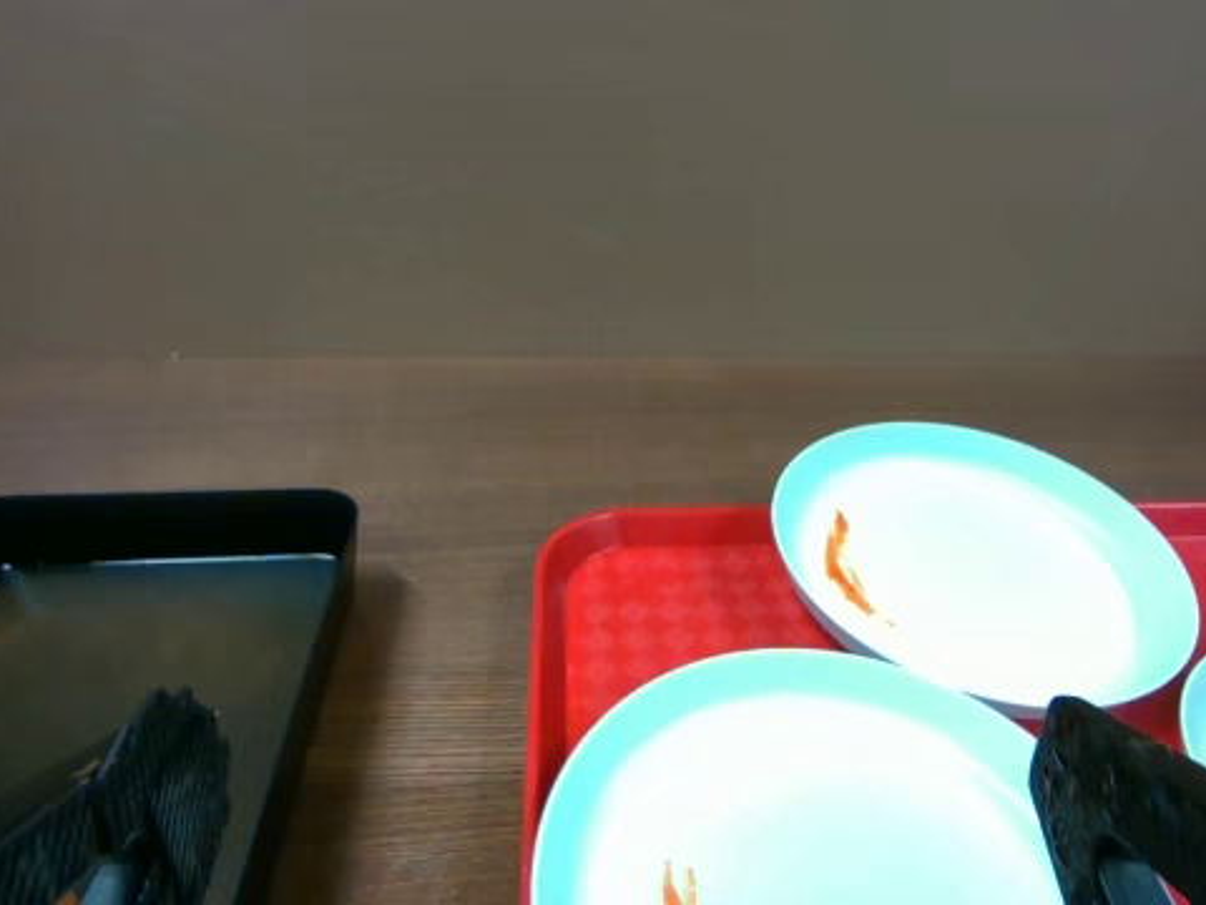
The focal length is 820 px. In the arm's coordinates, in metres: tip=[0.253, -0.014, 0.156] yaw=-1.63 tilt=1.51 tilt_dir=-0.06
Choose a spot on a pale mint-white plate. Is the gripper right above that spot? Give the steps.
Pale mint-white plate: at (792, 775)
Where the gripper would land: below the image
Error right in the image ≈ 0.065 m
Error up in the image ≈ 0.128 m
Image right, in the arm's axes = (cos(yaw), sin(yaw)) = (cos(-1.63), sin(-1.63)) = (-0.059, -0.998)
Image up, in the arm's axes = (-sin(yaw), cos(yaw)) = (0.998, -0.059)
Move = error right × image right + error up × image up = 0.065 × (-0.059, -0.998) + 0.128 × (0.998, -0.059) = (0.124, -0.072) m
Target = tip + move = (0.253, -0.014) + (0.124, -0.072) = (0.377, -0.086) m
Distance to move = √(0.124² + (-0.072)²) = 0.143 m
Lined up (within 0.02 m)? 0.143 ≥ 0.02, so no
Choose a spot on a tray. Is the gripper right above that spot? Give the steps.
Tray: at (664, 592)
Where the gripper would land: below the image
Error right in the image ≈ 0.023 m
Error up in the image ≈ 0.231 m
Image right, in the arm's axes = (cos(yaw), sin(yaw)) = (cos(-1.63), sin(-1.63)) = (-0.059, -0.998)
Image up, in the arm's axes = (-sin(yaw), cos(yaw)) = (0.998, -0.059)
Move = error right × image right + error up × image up = 0.023 × (-0.059, -0.998) + 0.231 × (0.998, -0.059) = (0.229, -0.037) m
Target = tip + move = (0.253, -0.014) + (0.229, -0.037) = (0.482, -0.051) m
Distance to move = √(0.229² + (-0.037)²) = 0.232 m
Lined up (within 0.02 m)? 0.232 ≥ 0.02, so no
